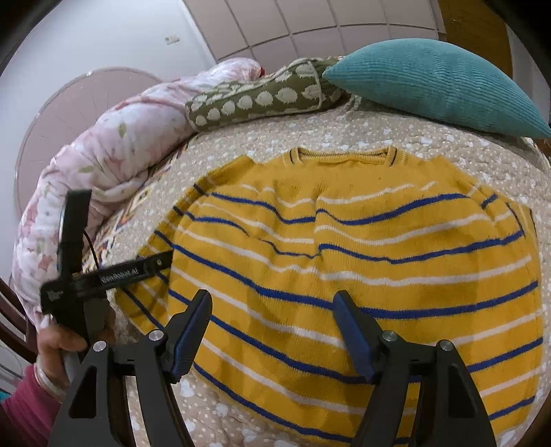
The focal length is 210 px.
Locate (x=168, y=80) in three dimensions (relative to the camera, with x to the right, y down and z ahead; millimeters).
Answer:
(-856, -1294, 1234)

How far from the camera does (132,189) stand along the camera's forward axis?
46.8 centimetres

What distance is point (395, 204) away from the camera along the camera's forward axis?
138 millimetres

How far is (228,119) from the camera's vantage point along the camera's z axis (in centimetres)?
44.8

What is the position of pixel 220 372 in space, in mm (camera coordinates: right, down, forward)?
(-36, 97, 125)

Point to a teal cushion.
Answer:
(430, 89)

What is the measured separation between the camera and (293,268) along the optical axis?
140 millimetres

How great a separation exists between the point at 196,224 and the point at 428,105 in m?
0.369

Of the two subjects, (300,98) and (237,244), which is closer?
(237,244)

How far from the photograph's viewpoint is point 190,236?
208 mm

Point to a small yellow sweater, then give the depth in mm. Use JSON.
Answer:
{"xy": [361, 247], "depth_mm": 136}

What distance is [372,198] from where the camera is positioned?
15.4 cm

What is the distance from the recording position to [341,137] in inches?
11.25

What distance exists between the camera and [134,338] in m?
0.192

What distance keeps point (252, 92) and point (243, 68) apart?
66.1 centimetres

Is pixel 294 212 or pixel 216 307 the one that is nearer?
pixel 216 307

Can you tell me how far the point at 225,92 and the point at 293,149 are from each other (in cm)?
33.0

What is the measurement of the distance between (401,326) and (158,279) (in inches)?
8.57

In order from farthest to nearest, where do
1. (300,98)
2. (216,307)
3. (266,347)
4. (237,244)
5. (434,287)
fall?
(300,98), (237,244), (216,307), (266,347), (434,287)
